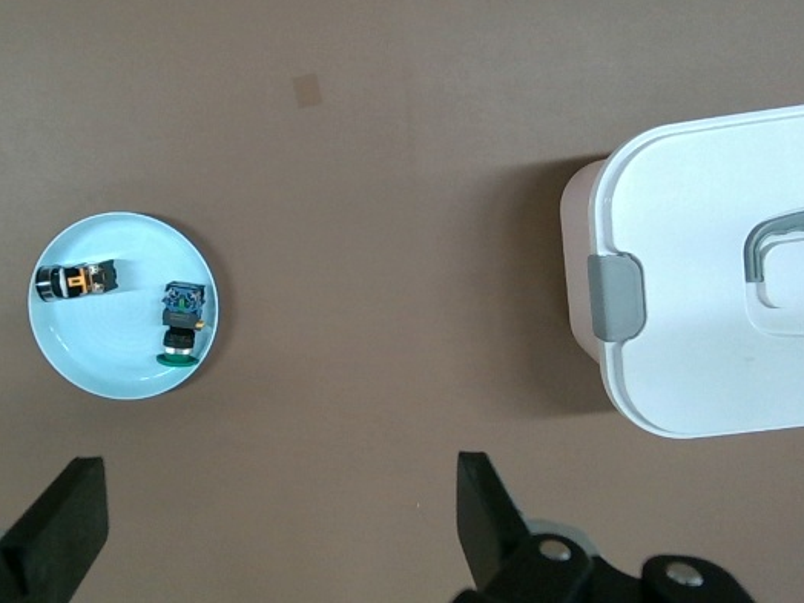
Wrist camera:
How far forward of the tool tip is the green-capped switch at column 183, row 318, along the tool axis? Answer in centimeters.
approx. 40 cm
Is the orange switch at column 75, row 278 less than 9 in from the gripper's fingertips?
no
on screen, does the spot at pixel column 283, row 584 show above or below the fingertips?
below
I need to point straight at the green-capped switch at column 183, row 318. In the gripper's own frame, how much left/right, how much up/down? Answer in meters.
0.12 m to the left and 0.05 m down
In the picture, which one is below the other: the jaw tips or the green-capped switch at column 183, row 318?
the jaw tips
